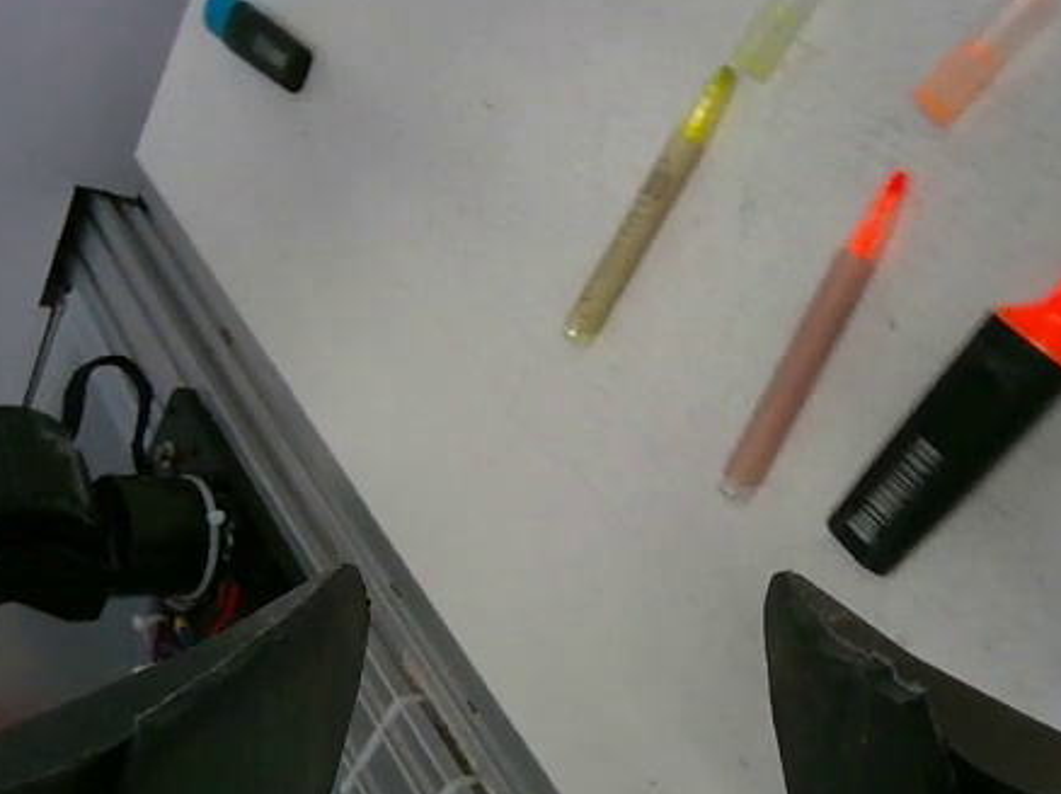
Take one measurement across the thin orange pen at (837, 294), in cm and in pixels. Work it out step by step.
Physical size ≈ 10.5 cm
Edges: (731, 497), (901, 173)
Apparent size = √((901 - 731)² + (497 - 173)²) = 366 px
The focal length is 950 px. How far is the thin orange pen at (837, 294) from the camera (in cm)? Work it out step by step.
Distance = focal length × physical size / apparent size = 950 × 10.5 / 366 = 27.3 cm
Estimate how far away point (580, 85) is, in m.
0.358
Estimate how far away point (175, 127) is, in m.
0.587
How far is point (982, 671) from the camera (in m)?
0.249
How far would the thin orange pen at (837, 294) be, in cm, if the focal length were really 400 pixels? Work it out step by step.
Distance = focal length × physical size / apparent size = 400 × 10.5 / 366 = 11.5 cm
